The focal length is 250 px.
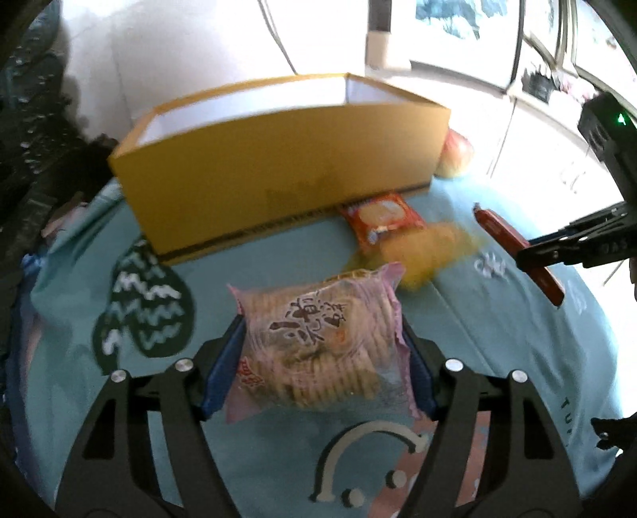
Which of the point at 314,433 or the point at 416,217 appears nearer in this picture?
the point at 314,433

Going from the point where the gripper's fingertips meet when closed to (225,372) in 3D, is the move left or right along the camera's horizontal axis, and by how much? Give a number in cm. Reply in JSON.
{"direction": "left", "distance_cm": 3.3}

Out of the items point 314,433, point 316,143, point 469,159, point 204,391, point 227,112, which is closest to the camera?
point 204,391

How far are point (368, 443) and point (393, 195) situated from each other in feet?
0.755

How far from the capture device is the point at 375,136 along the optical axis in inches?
7.79

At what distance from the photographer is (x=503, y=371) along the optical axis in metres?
0.138

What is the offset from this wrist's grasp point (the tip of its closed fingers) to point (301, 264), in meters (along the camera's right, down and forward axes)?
(-0.014, -0.026, 0.082)

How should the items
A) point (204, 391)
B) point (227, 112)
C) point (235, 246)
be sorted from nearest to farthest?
point (204, 391), point (235, 246), point (227, 112)

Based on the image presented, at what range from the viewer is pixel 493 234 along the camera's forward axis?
0.545ft

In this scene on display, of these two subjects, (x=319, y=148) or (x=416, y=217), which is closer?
(x=319, y=148)

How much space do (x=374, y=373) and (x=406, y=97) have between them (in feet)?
1.017

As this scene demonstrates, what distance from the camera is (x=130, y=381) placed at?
55 mm

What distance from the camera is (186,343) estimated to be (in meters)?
0.158

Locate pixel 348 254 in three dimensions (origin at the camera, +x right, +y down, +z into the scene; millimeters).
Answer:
(27, 1, 221)

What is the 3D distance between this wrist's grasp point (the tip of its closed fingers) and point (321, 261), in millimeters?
89

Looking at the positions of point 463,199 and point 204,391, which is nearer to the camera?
point 204,391

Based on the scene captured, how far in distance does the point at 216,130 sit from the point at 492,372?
273mm

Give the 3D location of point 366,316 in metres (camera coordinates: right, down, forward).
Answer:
(0.020, 0.026, 0.099)

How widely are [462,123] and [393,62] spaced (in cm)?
42.8

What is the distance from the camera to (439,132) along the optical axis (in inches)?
8.67

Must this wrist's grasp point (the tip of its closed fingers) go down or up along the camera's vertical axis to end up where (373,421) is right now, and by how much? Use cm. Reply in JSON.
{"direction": "down", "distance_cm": 7.2}

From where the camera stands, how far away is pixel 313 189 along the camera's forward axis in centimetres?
21.7

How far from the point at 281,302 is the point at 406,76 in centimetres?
60.6

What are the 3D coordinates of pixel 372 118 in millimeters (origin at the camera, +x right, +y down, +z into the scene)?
(46, -115, 183)

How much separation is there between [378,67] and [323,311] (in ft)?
1.648

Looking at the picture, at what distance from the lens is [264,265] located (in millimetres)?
212

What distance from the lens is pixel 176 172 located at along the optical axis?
0.151m
